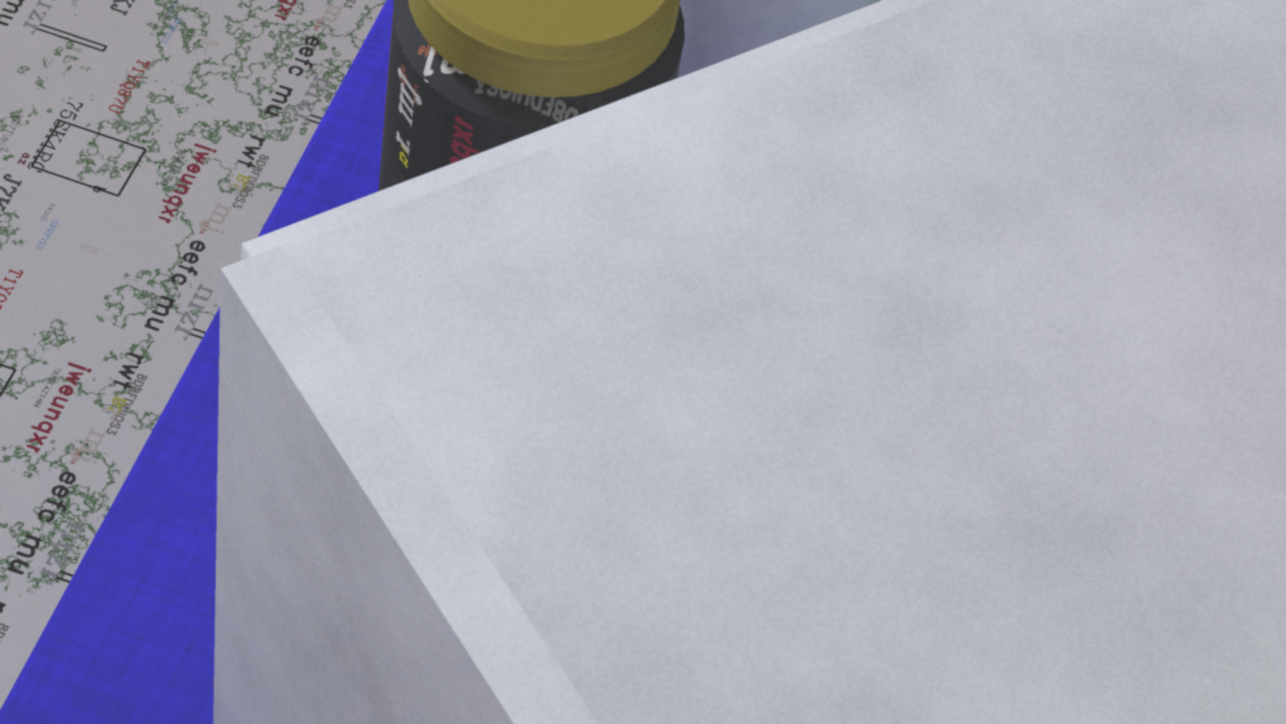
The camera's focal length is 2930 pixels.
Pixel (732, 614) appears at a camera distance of 45.3 cm.
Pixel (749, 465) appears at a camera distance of 47.0 cm.
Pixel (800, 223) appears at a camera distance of 50.1 cm.
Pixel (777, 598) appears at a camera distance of 45.5 cm.
